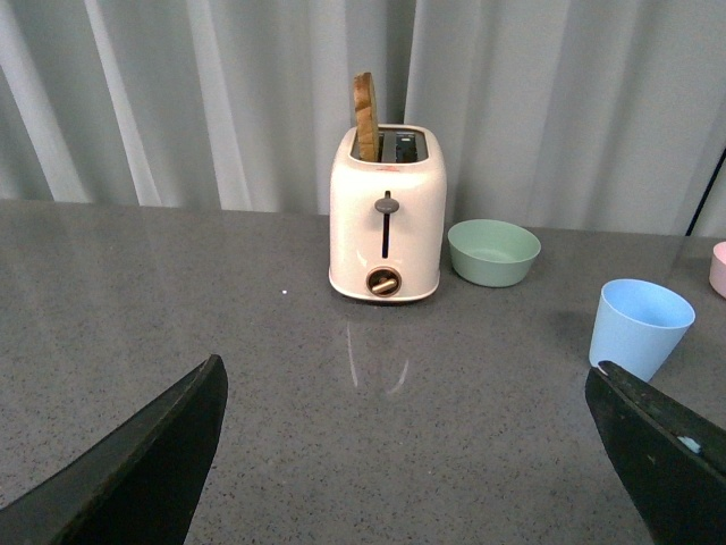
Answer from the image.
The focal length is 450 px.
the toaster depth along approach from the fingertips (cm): 35
